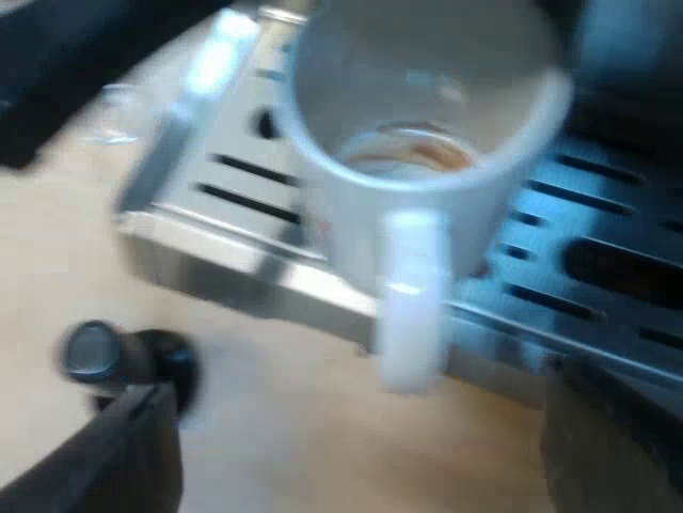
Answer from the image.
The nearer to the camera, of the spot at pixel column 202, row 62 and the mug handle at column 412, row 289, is the mug handle at column 412, row 289.
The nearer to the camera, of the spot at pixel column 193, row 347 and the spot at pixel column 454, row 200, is the spot at pixel column 454, row 200.
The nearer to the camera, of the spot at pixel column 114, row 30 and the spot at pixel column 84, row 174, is the spot at pixel column 114, row 30.
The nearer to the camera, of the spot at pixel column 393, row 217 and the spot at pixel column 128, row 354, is the spot at pixel column 393, row 217.
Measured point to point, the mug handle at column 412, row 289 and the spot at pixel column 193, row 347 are 17.2 cm apart.
